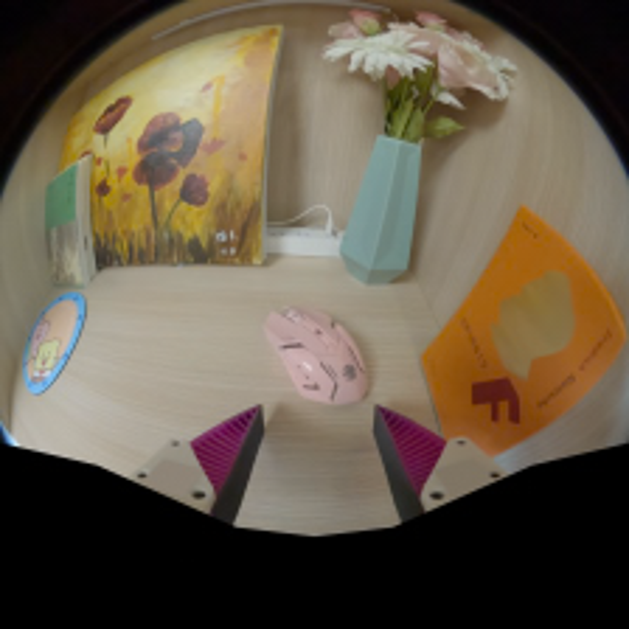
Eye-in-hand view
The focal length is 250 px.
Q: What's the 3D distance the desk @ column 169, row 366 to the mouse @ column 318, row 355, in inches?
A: 6.0 in
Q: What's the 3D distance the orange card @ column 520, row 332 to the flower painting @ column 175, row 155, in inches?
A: 16.2 in
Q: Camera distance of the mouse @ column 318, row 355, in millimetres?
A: 203 mm
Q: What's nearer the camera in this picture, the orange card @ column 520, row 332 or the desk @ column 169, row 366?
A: the orange card
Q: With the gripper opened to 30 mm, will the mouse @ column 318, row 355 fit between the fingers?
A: no
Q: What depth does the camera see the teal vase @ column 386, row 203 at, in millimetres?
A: 244 mm
